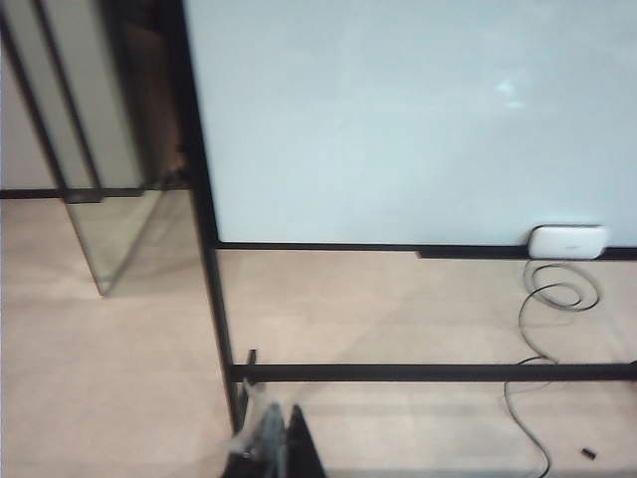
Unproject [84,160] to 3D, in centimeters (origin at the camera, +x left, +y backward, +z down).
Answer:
(94.4, -176.4, -30.8)

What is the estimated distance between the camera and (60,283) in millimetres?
1847

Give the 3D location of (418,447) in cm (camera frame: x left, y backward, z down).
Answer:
(-25.2, -125.2, 57.3)

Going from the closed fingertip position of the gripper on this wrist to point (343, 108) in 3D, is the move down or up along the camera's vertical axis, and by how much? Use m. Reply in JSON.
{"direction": "up", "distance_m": 0.246}

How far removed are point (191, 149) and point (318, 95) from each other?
22.9cm

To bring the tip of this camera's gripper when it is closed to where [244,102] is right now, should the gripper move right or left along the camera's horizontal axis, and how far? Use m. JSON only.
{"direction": "left", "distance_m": 0.121}

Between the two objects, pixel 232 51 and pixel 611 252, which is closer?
pixel 232 51

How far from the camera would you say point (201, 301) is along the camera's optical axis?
5.742 feet

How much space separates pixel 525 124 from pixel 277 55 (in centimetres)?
40.1

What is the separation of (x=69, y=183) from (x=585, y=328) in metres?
2.001

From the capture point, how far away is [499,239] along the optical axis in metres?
0.848

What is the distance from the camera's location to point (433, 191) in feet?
2.606

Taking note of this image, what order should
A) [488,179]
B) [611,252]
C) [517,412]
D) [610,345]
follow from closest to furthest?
[488,179] → [611,252] → [517,412] → [610,345]

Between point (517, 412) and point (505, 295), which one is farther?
point (505, 295)

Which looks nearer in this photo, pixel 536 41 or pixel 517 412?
pixel 536 41

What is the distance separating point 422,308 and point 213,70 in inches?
49.61

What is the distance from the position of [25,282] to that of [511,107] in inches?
76.13

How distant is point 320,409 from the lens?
1.352 meters

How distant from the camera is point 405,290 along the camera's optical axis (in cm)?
178.8

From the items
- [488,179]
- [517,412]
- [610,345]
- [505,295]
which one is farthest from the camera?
[505,295]

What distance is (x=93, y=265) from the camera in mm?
1752

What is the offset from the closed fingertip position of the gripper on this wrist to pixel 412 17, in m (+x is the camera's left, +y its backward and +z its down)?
(-0.129, -0.541, -0.350)

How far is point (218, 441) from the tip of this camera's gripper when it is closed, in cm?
132.2

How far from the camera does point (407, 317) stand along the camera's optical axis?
1.667m

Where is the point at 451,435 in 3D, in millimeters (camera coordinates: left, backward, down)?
(-350, -1280, 551)

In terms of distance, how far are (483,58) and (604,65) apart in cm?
17.9

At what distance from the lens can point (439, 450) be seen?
4.079 ft
